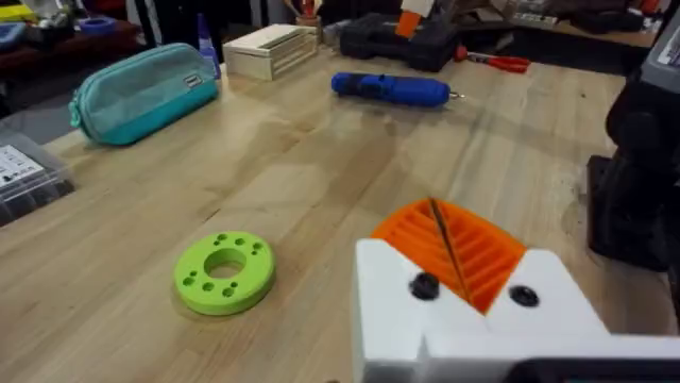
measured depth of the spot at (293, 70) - 79.9 centimetres.
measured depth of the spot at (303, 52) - 84.1 centimetres.
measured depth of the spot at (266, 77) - 75.3 centimetres.
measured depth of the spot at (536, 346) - 8.7 centimetres.
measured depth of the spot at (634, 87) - 35.8 centimetres.
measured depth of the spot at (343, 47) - 86.2 centimetres.
